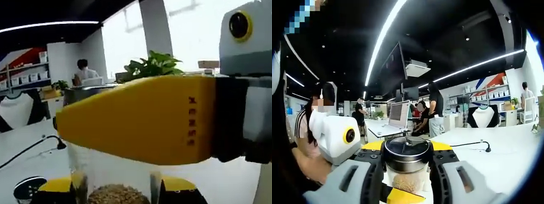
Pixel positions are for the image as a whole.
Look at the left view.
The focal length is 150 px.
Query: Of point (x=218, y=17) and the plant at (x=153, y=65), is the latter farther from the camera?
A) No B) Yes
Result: A
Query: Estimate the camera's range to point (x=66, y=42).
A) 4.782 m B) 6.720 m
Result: A
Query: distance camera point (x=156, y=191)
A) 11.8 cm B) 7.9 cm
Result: B
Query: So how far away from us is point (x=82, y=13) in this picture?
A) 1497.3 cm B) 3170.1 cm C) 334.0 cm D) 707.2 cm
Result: C
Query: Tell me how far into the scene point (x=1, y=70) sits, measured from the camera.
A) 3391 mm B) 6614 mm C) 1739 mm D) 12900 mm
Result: A
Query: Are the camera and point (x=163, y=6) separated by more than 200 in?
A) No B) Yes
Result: A
